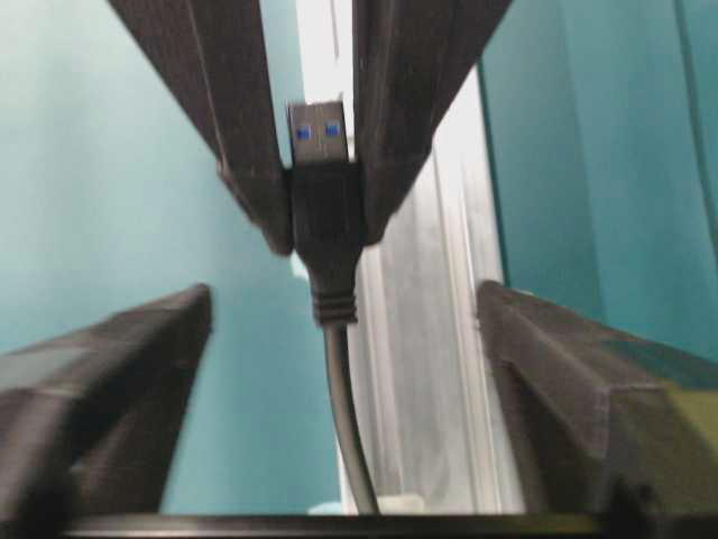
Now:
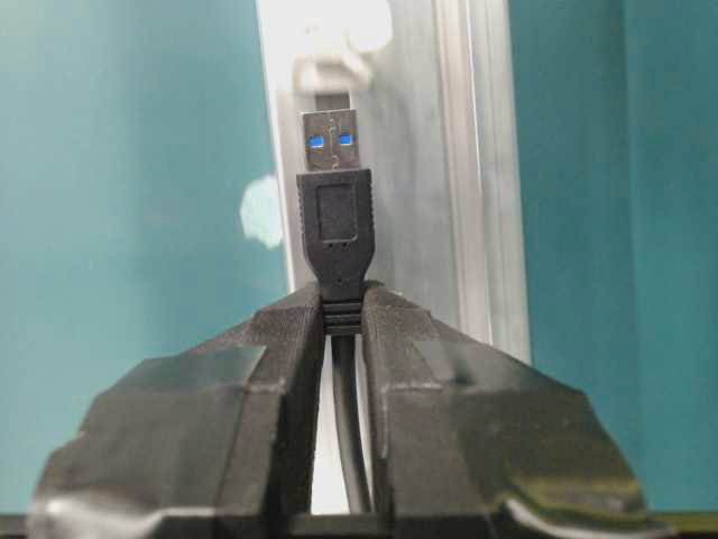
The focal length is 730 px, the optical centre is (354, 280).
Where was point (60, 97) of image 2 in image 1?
[161, 171]
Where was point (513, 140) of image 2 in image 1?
[487, 187]
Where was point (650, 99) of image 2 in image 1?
[600, 166]
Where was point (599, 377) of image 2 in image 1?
hidden
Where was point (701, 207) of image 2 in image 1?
[652, 248]
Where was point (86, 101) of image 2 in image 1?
[180, 174]
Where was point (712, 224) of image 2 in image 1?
[664, 261]
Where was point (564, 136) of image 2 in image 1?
[534, 194]
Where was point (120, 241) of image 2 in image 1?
[197, 273]
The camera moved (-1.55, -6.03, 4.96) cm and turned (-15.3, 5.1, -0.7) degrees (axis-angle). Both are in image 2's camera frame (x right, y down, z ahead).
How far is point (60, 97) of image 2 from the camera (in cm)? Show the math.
Match in image 1: (161, 171)
Lens distortion: small
With the camera's turn undone = (161, 171) rotated by (15.3, -5.1, 0.7) degrees = (73, -52)
Disparity in y = -52 - 97 = -149 px
Pixels from centre = -52 - 280 = -332 px
Depth = (focal length · move down - pixels from centre · move ahead) / disparity = (730 · (-6.03) - (-332) · 4.96) / (-149) = (-4401.9 - (-1646.72)) / (-149) = -2755.18 / (-149) = 18.5 cm
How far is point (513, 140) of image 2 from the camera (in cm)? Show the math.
Match in image 1: (487, 187)
Lens distortion: small
With the camera's turn undone = (487, 187) rotated by (15.3, -5.1, 0.7) degrees = (430, -19)
Disparity in y = -19 - 140 = -159 px
Pixels from centre = -19 - 280 = -299 px
Depth = (focal length · move down - pixels from centre · move ahead) / disparity = (730 · (-6.03) - (-299) · 4.96) / (-159) = (-4401.9 - (-1483.04)) / (-159) = -2918.86 / (-159) = 18.4 cm
